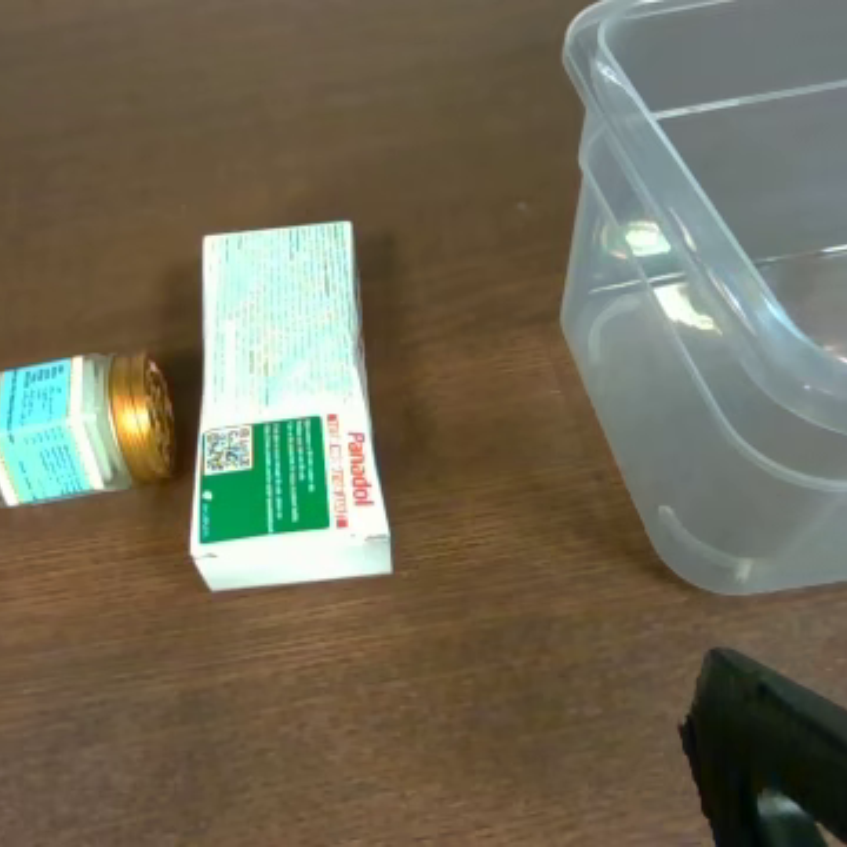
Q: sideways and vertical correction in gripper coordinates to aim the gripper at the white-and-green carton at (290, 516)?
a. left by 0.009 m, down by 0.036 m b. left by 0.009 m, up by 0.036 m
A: a.
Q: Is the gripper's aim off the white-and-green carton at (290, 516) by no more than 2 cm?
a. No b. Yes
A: a.
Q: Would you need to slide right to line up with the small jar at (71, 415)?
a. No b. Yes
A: a.
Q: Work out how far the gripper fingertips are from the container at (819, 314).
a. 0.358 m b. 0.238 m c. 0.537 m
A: b.
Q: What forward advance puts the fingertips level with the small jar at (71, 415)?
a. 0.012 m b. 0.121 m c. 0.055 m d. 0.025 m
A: b.
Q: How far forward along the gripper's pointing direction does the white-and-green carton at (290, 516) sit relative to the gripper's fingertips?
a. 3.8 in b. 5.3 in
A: a.
